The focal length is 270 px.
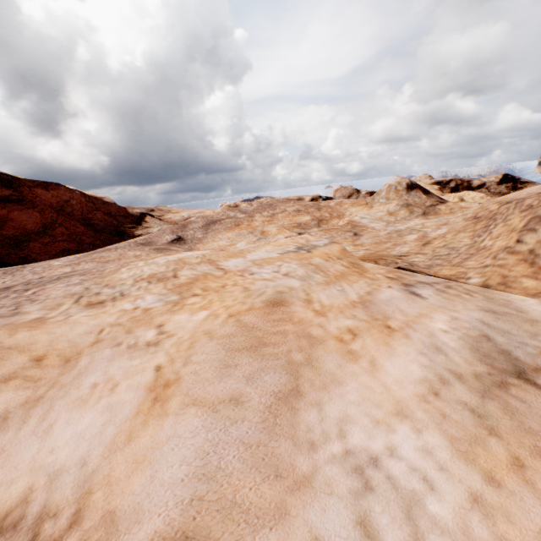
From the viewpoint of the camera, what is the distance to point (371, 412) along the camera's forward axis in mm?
2453

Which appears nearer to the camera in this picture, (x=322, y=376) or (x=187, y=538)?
(x=187, y=538)

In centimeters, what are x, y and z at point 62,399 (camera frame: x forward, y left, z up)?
(289, 222, -138)

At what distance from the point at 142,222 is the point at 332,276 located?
1341 inches

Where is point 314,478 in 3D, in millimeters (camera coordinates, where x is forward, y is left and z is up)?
(2000, -328, -1541)

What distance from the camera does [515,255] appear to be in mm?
5676

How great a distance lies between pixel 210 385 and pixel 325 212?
819 inches

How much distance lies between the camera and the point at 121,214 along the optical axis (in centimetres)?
3086

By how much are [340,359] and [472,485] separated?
150 centimetres

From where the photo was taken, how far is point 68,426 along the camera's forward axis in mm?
2574

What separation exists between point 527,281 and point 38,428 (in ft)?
25.0

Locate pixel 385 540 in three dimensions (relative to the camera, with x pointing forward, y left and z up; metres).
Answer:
(1.63, -0.69, -1.63)

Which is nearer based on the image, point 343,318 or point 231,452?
point 231,452

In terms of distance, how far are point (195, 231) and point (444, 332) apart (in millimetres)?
15234

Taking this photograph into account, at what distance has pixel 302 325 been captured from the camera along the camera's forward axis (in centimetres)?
392

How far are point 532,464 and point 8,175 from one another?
100 feet

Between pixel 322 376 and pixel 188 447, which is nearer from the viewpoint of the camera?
pixel 188 447

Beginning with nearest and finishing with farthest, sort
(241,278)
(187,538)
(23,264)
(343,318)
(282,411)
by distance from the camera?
(187,538)
(282,411)
(343,318)
(241,278)
(23,264)

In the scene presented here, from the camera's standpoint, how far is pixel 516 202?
6.87 m

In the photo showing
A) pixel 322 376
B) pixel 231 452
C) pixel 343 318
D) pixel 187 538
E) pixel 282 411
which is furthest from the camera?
pixel 343 318

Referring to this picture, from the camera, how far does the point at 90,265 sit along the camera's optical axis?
911 cm

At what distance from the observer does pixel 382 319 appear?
3832mm

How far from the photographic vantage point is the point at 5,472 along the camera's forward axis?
88.3 inches
